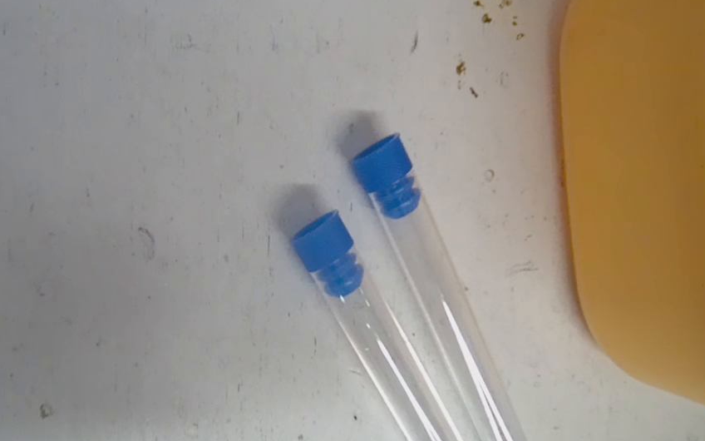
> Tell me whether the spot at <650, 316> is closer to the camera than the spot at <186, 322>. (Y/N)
N
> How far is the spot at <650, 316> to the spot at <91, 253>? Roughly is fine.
16 centimeters
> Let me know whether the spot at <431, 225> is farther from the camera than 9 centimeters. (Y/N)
Y
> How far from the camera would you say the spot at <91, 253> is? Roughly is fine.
14 centimeters
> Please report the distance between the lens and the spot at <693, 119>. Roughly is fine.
16 centimeters
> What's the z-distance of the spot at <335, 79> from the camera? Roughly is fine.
17 centimeters
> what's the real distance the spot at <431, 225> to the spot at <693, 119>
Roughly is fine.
7 centimeters
